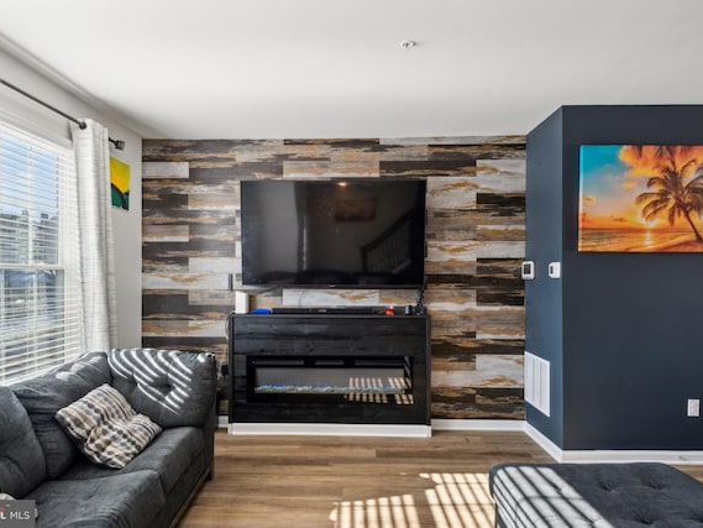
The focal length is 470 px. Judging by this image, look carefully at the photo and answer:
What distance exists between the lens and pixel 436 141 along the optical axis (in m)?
4.38

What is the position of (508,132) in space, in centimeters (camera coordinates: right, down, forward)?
(141, -118, 428)

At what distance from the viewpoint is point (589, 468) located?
230 centimetres

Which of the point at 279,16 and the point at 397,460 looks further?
the point at 397,460

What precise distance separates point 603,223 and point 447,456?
82.2 inches

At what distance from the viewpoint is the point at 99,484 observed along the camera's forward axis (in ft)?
6.88

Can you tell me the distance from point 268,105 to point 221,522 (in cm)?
279

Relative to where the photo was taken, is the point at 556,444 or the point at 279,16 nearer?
the point at 279,16

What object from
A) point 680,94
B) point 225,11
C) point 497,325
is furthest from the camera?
point 497,325

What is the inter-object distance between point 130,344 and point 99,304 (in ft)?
3.34

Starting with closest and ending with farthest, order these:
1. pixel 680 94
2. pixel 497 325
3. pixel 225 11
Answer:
pixel 225 11, pixel 680 94, pixel 497 325

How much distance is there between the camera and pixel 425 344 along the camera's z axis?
4107mm

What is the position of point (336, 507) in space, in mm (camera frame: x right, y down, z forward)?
(-89, 1451, 2823)

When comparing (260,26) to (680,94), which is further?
(680,94)

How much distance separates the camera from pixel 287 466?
3414mm

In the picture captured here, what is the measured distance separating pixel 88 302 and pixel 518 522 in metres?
2.98

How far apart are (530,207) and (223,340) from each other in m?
3.05

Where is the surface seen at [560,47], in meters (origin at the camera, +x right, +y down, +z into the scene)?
(1.15, -1.20, 2.64)

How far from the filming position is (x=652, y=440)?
355 cm

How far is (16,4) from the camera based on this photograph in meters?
2.22

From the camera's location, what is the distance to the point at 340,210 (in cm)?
418

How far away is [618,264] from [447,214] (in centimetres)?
144

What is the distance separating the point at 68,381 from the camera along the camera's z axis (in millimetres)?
2523
